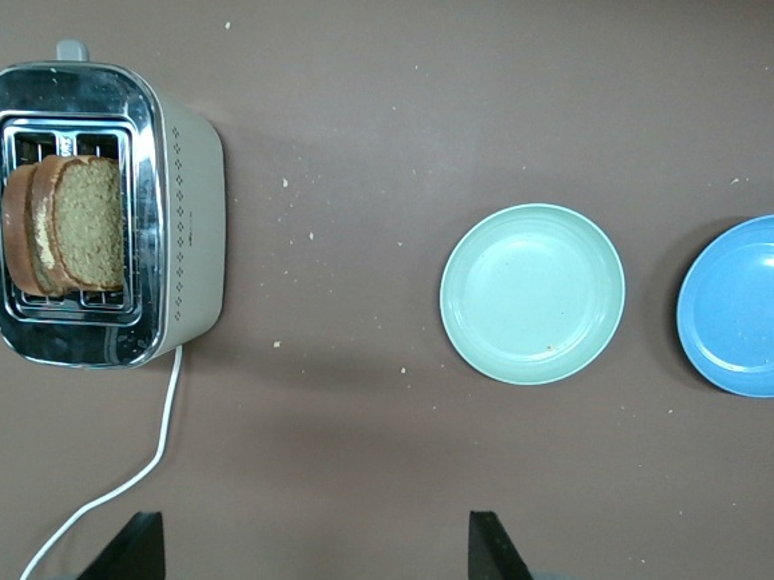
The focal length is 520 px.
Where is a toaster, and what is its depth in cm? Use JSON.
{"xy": [71, 106], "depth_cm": 40.4}
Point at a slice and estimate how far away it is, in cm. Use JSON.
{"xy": [76, 210], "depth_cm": 39.7}
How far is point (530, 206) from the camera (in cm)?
54.8
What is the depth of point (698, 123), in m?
0.540
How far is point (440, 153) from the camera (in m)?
0.565
